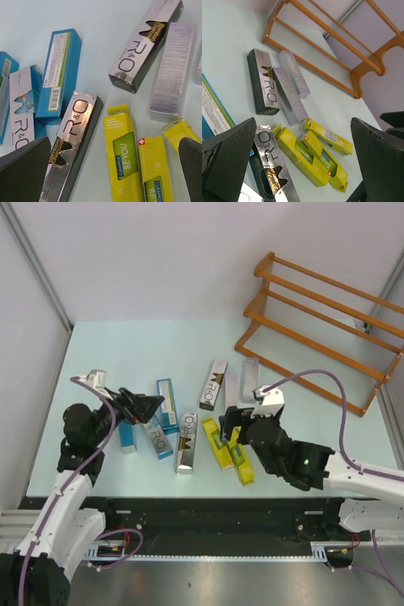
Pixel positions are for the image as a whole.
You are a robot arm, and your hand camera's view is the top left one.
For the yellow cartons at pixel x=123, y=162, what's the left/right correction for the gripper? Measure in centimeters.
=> Right by 1.3 cm.
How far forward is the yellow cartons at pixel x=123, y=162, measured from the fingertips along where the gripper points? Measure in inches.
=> 3.0 in.
